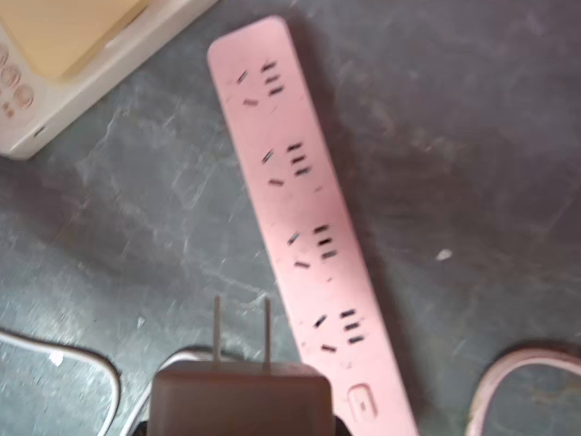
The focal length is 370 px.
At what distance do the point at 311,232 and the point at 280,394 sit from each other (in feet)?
0.400

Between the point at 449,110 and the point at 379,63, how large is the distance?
0.154 feet

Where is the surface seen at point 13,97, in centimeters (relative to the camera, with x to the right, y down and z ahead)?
(-16.7, -6.8, 19.8)

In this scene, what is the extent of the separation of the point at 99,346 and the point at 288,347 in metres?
0.118

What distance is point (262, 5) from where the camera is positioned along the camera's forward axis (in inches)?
9.10

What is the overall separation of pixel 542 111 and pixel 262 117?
6.18 inches

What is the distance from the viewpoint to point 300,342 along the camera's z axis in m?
0.191

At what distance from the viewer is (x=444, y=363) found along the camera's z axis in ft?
0.730

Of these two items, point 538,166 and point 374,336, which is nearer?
point 374,336

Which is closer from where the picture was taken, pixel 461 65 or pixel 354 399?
pixel 354 399

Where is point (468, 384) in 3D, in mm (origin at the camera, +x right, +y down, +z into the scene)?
(97, 88, 222)

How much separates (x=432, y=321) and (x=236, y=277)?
0.377 feet

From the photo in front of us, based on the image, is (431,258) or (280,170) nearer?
(280,170)

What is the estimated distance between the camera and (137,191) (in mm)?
218

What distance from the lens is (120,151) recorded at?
0.219 metres

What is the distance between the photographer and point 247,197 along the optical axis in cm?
22.2

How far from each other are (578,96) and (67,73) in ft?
0.932

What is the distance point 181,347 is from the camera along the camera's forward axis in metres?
0.213

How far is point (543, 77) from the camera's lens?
0.773ft

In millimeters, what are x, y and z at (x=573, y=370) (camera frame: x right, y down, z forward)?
(145, 76, 217)

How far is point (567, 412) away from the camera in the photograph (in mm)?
225
